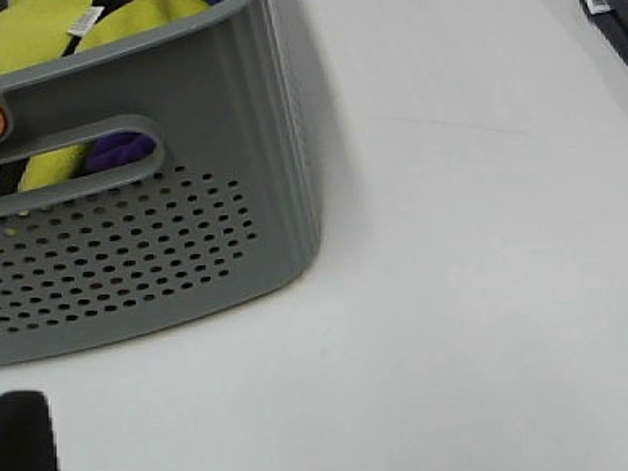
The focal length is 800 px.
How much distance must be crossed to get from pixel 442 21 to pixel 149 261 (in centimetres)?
30.9

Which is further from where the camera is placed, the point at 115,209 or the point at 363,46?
the point at 363,46

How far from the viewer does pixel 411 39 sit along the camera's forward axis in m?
0.577

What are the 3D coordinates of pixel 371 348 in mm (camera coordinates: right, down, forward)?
(30, 59, 416)

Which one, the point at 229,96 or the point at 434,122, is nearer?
the point at 229,96

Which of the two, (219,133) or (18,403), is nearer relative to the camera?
(18,403)

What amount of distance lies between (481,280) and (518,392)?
7.0 centimetres

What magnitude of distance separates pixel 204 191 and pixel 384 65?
0.788 feet

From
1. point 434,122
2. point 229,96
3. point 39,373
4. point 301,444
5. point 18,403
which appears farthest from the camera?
point 434,122

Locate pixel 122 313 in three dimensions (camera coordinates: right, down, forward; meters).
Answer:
(-0.099, 0.040, 0.422)

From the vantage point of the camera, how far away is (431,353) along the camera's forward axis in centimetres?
40.7

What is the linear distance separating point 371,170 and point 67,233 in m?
0.200

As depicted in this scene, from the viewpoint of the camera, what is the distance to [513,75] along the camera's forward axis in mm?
535

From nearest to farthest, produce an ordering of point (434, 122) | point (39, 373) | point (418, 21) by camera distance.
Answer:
point (39, 373)
point (434, 122)
point (418, 21)

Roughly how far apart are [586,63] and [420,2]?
5.54 inches

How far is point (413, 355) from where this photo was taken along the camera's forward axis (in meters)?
0.409

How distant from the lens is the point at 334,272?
45.1 centimetres

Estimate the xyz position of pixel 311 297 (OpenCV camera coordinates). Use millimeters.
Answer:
(-1, 34, 444)

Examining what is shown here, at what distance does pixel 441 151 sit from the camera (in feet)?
1.642

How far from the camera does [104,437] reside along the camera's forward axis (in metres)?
0.410

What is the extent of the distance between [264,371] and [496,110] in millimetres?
232

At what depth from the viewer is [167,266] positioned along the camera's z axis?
40.2cm

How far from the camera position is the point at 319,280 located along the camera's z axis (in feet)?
1.476
